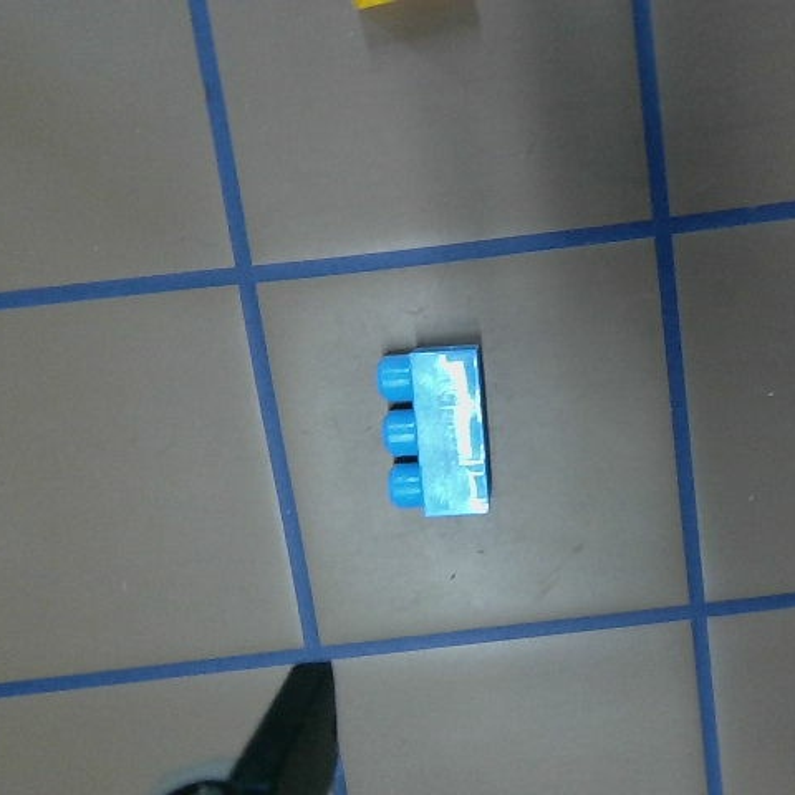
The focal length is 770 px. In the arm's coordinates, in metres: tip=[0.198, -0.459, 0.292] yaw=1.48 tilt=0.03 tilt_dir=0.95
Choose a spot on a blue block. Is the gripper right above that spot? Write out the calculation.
Blue block: at (438, 479)
Going straight down, the gripper lands at: (526, 433)
Gap right in the image ≈ -0.050 m
Gap up in the image ≈ -0.020 m
Image right, in the arm's axes = (cos(yaw), sin(yaw)) = (cos(1.48), sin(1.48)) = (0.091, 0.996)
Image up, in the arm's axes = (-sin(yaw), cos(yaw)) = (-0.996, 0.091)
Move = gap right × image right + gap up × image up = -0.050 × (0.091, 0.996) + (-0.020) × (-0.996, 0.091) = (0.015, -0.052) m
Goal = tip + move = (0.198, -0.459) + (0.015, -0.052) = (0.213, -0.511) m
Length of the move = √(0.015² + (-0.052)²) = 0.054 m
Lined up (within 0.02 m)? 0.054 ≥ 0.02, so no
